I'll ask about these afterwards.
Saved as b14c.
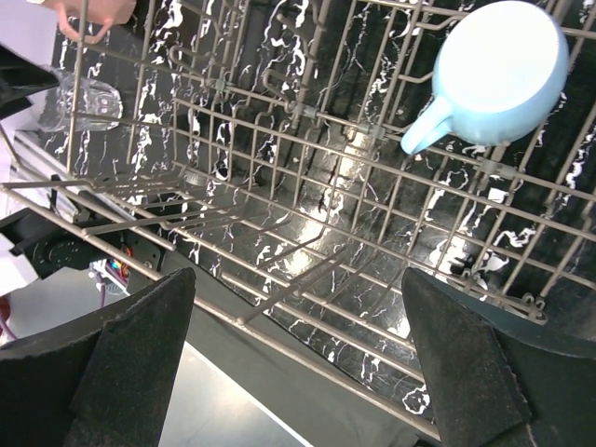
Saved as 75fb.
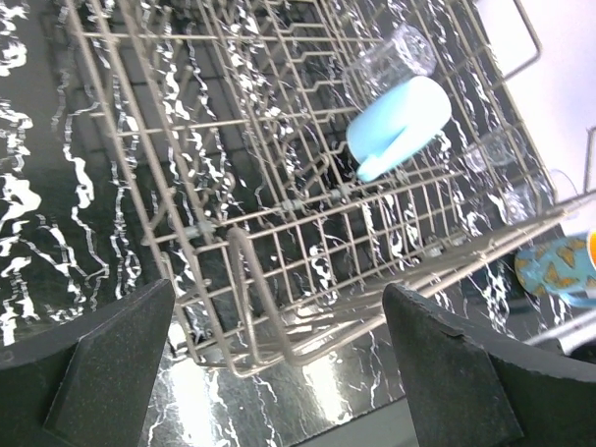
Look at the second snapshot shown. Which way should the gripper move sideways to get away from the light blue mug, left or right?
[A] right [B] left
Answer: B
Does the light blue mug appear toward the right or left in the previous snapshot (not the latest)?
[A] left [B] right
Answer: B
